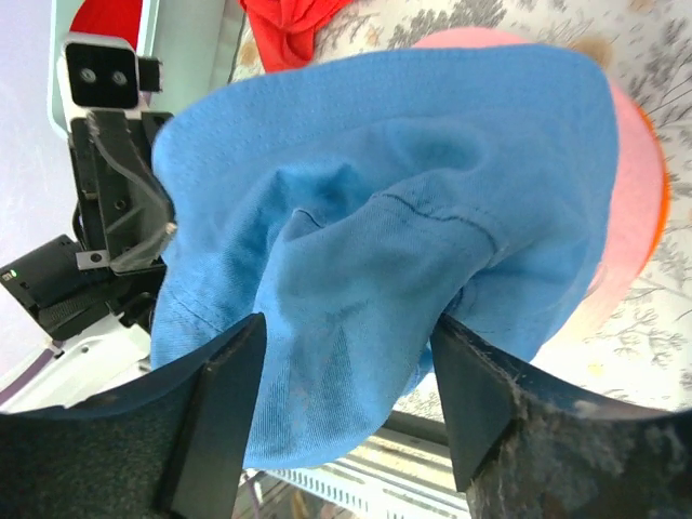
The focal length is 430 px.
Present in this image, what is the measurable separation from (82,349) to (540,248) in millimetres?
354

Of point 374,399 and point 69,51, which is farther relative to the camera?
point 69,51

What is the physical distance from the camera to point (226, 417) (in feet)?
0.342

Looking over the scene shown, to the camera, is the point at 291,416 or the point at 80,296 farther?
the point at 80,296

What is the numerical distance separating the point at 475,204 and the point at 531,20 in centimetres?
32.3

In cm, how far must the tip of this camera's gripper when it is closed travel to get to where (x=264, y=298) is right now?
3.1

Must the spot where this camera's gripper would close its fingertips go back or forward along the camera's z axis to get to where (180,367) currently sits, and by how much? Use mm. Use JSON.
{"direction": "back", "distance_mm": 54}

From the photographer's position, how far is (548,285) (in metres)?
0.157

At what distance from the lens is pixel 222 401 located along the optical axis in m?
0.101

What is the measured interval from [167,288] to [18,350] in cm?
68.6

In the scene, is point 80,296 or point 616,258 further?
point 80,296

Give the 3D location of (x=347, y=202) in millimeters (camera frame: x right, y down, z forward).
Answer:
(-1, -24, 166)

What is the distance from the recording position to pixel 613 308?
0.279m

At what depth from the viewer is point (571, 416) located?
0.057m

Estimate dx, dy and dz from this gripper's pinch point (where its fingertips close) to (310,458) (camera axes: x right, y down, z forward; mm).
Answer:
(-13, 52, 4)

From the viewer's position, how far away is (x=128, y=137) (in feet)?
0.837

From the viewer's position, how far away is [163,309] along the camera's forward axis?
194mm

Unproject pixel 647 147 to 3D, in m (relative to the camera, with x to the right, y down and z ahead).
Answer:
(0.177, -0.070, 0.249)

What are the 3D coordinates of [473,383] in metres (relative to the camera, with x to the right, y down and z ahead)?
(0.029, 0.028, 0.100)

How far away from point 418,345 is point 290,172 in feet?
0.271

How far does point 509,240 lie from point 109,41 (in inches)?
11.12

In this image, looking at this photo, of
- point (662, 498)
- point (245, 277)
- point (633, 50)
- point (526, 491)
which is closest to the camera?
point (662, 498)

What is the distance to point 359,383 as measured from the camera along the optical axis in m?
0.144

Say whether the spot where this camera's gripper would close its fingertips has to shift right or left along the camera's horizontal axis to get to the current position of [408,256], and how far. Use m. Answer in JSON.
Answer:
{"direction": "right", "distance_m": 0.020}

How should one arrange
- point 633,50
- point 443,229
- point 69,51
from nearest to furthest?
point 443,229
point 69,51
point 633,50

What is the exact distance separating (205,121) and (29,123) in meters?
0.713

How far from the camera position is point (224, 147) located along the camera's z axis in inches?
6.99
